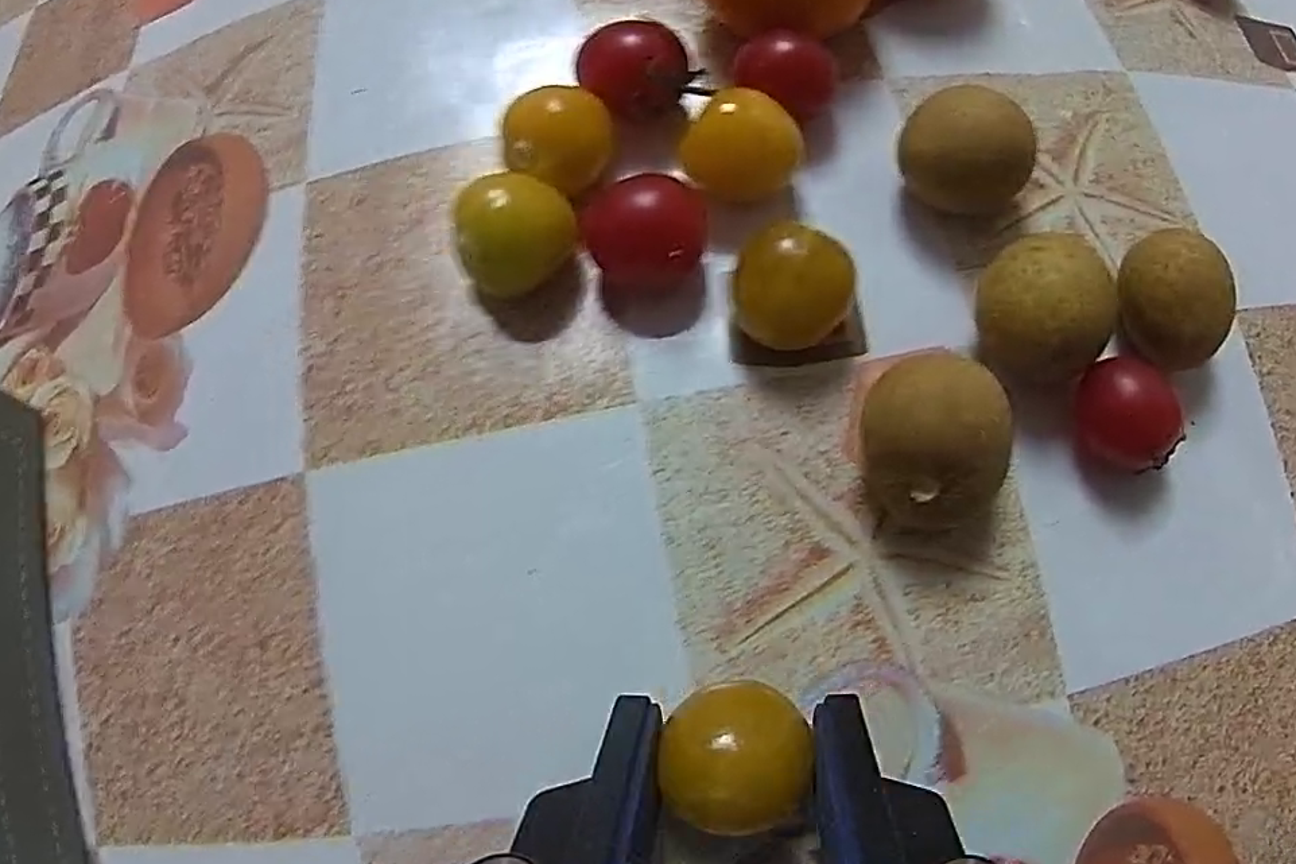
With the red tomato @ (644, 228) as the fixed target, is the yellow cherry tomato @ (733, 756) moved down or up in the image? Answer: Up
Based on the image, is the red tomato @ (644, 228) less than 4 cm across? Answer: Yep
